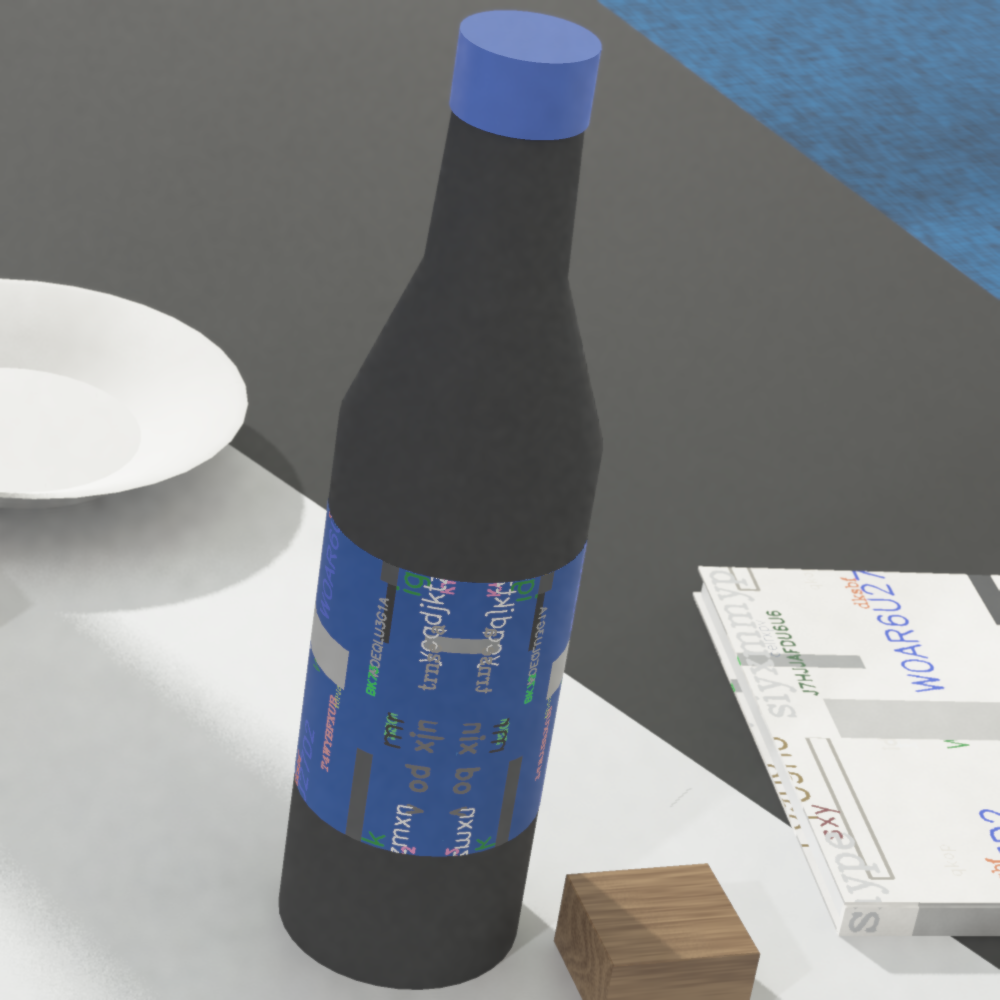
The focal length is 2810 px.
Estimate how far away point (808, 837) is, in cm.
74.8
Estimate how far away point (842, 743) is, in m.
0.776
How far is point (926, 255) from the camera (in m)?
1.109
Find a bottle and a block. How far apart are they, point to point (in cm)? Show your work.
Bottle: pixel (453, 545), depth ≈ 61.4 cm
Block: pixel (654, 936), depth ≈ 67.1 cm
Gap across the image ≈ 10.5 cm
Depth gap = 67.1 − 61.4 = 5.7 cm
Straight-line distance = √(gap across the image² + depth gap²) = √(10.5² + 5.7²) = 11.9 cm
